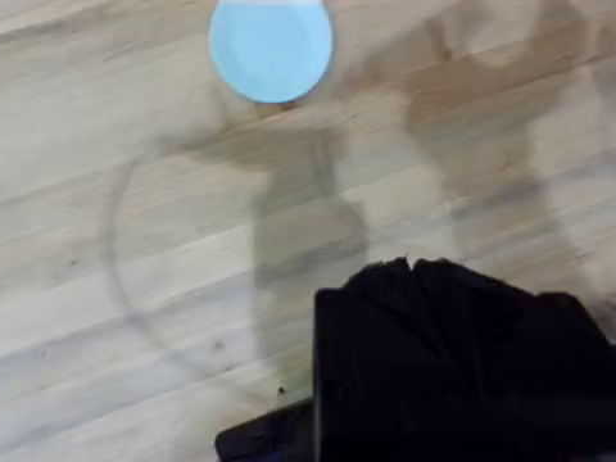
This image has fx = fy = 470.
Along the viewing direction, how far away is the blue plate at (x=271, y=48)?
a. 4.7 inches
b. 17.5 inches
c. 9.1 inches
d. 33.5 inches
b

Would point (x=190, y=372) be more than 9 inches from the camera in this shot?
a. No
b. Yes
b

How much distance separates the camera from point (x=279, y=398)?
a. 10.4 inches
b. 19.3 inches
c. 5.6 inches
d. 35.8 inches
b

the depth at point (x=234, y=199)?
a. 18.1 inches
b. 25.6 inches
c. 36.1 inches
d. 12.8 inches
a

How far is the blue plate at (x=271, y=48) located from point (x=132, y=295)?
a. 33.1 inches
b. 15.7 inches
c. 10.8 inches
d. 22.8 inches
c

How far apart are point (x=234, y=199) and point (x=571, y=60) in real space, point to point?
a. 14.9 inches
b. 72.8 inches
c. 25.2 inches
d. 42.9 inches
a

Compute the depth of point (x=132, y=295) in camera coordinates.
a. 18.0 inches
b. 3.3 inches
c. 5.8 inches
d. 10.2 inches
a

